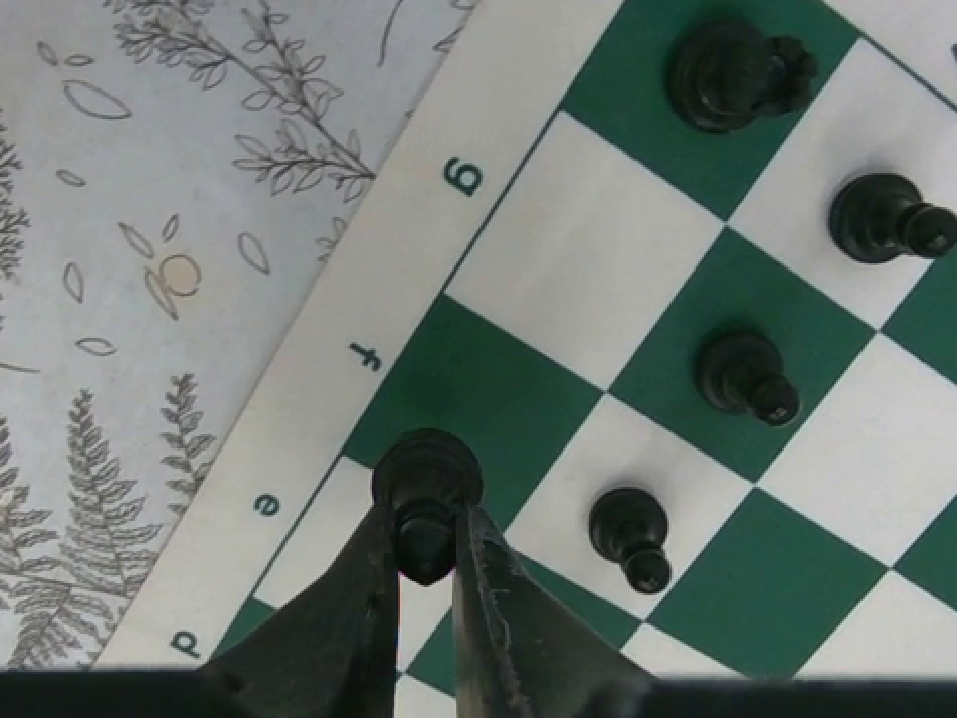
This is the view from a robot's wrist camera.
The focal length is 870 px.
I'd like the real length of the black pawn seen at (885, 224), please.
roughly 2.1 centimetres
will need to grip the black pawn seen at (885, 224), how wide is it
roughly 1.4 centimetres
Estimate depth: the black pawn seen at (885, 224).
roughly 14.7 centimetres
